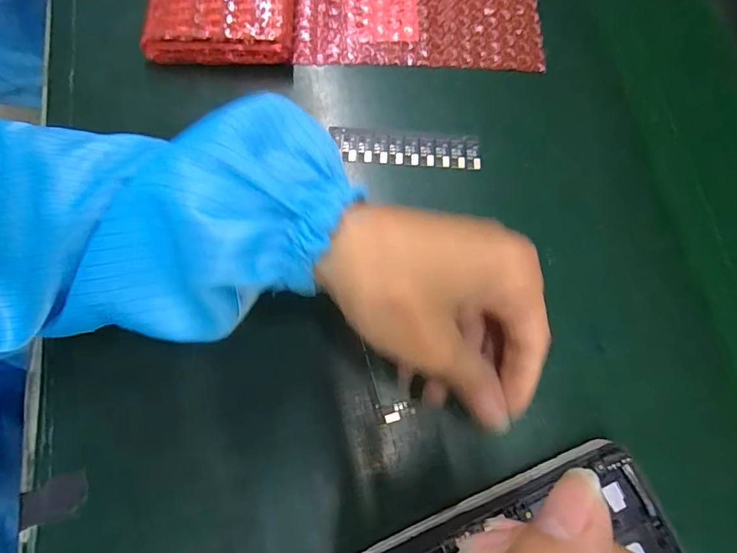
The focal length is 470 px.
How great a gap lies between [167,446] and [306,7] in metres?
0.29

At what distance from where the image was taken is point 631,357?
0.917 ft

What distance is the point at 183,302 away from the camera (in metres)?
0.18

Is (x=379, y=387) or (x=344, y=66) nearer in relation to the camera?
(x=379, y=387)

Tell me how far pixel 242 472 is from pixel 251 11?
0.28 metres

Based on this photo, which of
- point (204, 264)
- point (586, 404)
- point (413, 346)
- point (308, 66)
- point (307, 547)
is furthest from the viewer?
point (308, 66)

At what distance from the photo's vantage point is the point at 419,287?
0.17 meters

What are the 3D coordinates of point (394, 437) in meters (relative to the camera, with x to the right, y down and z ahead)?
(0.014, 0.087, 0.256)

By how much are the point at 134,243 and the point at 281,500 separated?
6.10 inches

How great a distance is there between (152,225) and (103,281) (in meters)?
0.04

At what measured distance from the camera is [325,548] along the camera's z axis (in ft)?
0.78

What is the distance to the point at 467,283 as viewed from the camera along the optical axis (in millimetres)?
176

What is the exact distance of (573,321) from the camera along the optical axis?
288 mm

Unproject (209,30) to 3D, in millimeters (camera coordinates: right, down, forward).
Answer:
(-100, -153, 289)

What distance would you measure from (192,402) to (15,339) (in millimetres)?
88

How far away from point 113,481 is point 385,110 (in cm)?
26.6

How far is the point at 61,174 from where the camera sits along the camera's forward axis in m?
0.19

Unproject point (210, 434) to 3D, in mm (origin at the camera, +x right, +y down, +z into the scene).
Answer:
(-85, 85, 252)

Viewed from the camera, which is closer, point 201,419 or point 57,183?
point 57,183

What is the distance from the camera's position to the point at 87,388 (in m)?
0.25

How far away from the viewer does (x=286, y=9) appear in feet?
0.99

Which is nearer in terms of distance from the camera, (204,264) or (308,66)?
(204,264)

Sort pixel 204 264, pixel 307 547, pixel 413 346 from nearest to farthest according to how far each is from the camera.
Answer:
pixel 204 264, pixel 413 346, pixel 307 547
